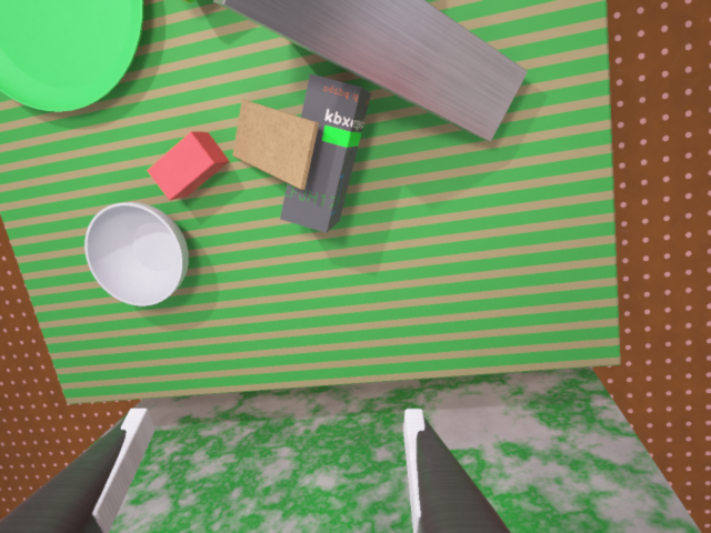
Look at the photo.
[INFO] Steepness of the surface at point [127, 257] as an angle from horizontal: 37 degrees
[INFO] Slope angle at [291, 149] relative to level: 39 degrees
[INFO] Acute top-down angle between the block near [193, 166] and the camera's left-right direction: 36 degrees
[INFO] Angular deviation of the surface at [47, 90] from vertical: 66 degrees
